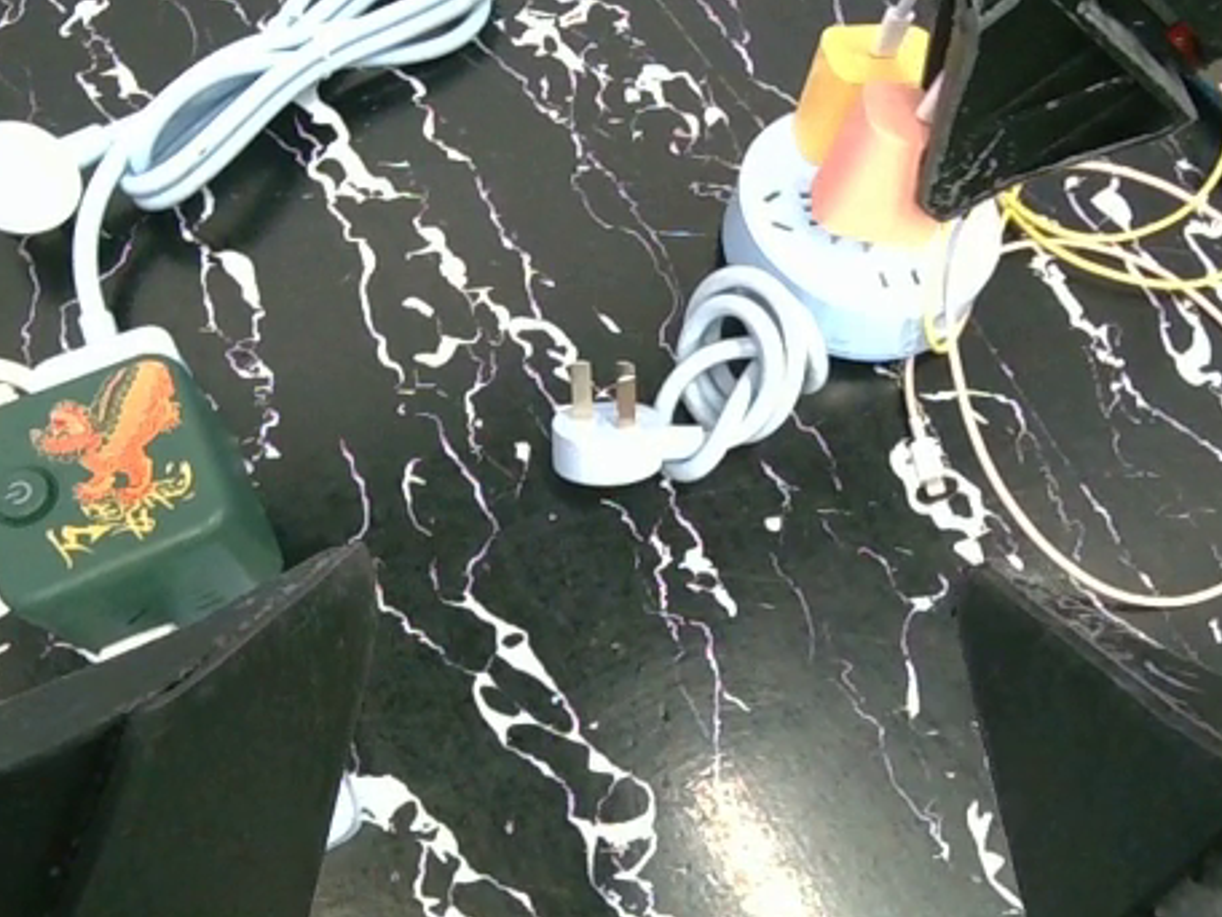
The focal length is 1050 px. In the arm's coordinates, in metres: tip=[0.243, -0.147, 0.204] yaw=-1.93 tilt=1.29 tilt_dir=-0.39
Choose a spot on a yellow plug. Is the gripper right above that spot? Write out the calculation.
Yellow plug: at (848, 60)
Spot straight below the gripper: (600, 760)
Error right in the picture ≈ 0.070 m
Error up in the picture ≈ 0.222 m
Picture right, in the arm's axes = (cos(yaw), sin(yaw)) = (cos(-1.93), sin(-1.93)) = (-0.352, -0.936)
Picture up, in the arm's axes = (-sin(yaw), cos(yaw)) = (0.936, -0.352)
Move = error right * picture right + error up * picture up = 0.070 * (-0.352, -0.936) + 0.222 * (0.936, -0.352) = (0.183, -0.144) m
New position = tip + move = (0.243, -0.147) + (0.183, -0.144) = (0.426, -0.291) m
Distance to move = sqrt(0.183^2 + (-0.144)^2) = 0.233 m
Lined up (within 0.02 m)? 0.233 >= 0.02, so no
